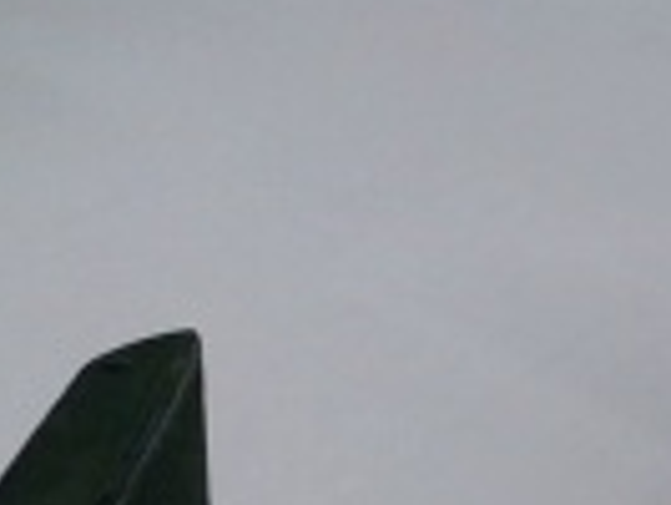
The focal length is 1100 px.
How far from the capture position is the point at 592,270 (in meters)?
0.33

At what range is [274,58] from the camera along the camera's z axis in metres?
0.46

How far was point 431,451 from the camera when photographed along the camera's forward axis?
269mm

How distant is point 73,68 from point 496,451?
277mm

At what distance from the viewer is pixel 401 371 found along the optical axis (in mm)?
295

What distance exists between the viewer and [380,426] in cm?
27.8

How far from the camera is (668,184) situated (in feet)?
1.19

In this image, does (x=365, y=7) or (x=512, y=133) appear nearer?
(x=512, y=133)

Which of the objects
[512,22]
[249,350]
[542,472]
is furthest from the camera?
[512,22]

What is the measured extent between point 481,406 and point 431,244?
7.5 cm

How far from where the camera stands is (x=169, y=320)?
322 millimetres

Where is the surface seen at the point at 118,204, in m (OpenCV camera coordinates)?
(-0.072, -0.016, 0.376)

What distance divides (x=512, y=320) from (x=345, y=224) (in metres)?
0.07

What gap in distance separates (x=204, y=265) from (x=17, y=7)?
0.24m

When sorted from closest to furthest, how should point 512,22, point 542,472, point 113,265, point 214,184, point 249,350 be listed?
point 542,472 < point 249,350 < point 113,265 < point 214,184 < point 512,22

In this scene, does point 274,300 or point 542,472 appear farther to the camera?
point 274,300

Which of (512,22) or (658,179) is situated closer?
(658,179)

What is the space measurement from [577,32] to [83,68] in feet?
0.68

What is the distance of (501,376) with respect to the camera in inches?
11.40

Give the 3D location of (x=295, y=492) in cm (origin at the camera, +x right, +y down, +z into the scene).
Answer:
(-0.9, 5.8, 26.1)

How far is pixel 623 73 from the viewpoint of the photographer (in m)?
0.43

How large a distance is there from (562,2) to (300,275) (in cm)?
22.4

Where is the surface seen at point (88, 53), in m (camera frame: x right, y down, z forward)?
(-0.104, -0.083, 0.477)
